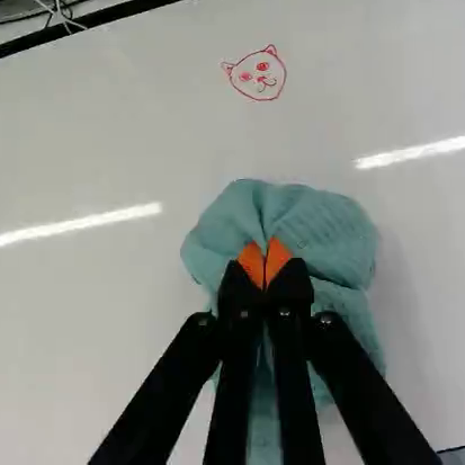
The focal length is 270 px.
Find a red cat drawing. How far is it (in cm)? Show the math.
Pixel: (257, 72)
Endpoints: (233, 87), (284, 67)
Size in the image = √((284 − 233)² + (87 − 67)²) = 55 px
Real size ≈ 7.2 cm
Distance from the camera = focal length × real size / size in the image = 270 × 7.2 / 55 = 35.3 cm
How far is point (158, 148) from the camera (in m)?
0.34
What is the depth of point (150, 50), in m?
0.40
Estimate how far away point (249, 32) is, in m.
0.38
